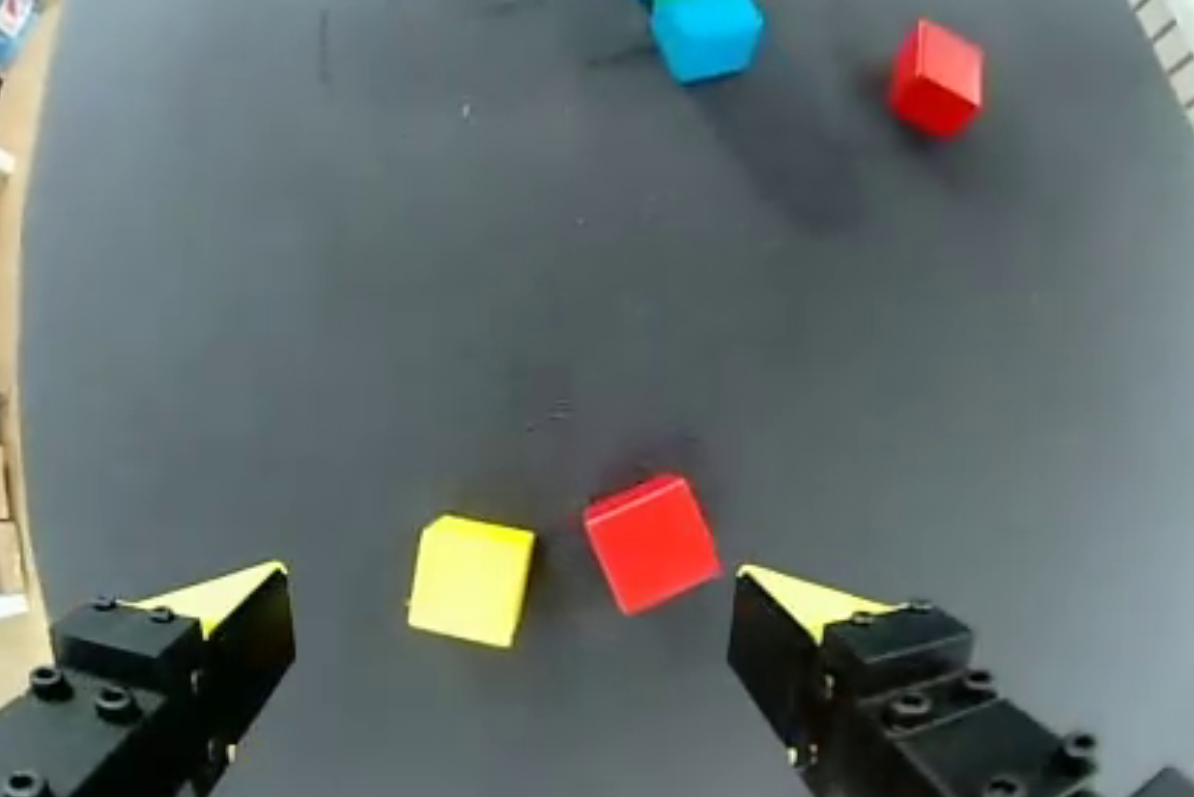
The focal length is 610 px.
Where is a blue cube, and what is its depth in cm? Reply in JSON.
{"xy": [708, 33], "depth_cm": 17.8}
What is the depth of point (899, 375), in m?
0.183
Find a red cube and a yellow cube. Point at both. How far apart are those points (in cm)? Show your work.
Red cube: at (650, 540), depth ≈ 16.0 cm
Yellow cube: at (470, 563), depth ≈ 16.5 cm
Offset in the image plane ≈ 5.0 cm
Depth offset = 16.5 - 16.0 = 0.5 cm
Straight-line distance = sqrt(offset in the image plane^2 + depth offset^2) = sqrt(5.0^2 + 0.5^2) = 5.0 cm
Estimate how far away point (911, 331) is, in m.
0.184
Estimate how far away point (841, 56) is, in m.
0.201
